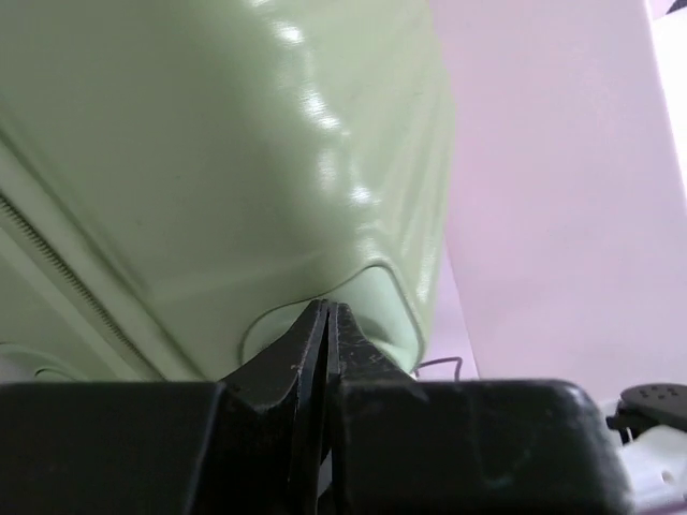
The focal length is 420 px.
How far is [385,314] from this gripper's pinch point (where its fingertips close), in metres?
0.036

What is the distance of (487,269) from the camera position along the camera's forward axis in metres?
0.831

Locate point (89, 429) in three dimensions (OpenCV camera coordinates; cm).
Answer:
(-2.0, 1.3, 3.2)

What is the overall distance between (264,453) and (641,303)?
0.892 m

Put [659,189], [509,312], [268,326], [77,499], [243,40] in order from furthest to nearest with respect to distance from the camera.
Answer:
[509,312], [659,189], [268,326], [243,40], [77,499]

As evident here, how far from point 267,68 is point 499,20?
771 millimetres

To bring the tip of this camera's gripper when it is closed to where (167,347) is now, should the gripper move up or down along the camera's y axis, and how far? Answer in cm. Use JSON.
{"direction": "down", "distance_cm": 2.7}

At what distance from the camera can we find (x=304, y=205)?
6.23 inches

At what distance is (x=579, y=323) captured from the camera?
799mm

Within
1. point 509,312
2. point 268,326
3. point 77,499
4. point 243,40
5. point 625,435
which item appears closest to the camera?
point 77,499

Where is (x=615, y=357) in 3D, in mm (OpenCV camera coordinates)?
(509, 178, 786)

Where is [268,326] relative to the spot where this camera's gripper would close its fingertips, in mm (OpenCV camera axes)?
(-28, 12, 36)

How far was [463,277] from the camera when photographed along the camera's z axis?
849 mm

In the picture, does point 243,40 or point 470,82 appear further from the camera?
point 470,82

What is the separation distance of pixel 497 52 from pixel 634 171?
0.320m

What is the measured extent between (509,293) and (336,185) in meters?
0.748

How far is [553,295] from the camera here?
80.4 centimetres

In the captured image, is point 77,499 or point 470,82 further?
point 470,82

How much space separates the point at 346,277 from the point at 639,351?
0.828 meters

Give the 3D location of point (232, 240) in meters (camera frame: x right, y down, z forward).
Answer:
(-0.047, -0.009, 0.174)

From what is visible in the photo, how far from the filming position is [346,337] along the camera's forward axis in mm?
105

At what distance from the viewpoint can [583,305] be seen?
0.789 m

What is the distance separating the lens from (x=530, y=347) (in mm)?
833

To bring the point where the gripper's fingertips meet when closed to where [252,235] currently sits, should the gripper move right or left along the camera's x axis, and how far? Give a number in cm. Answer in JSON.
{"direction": "left", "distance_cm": 3.2}

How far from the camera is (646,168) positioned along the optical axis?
705 millimetres

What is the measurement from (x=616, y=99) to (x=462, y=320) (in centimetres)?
48.2

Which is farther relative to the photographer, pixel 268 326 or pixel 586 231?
pixel 586 231
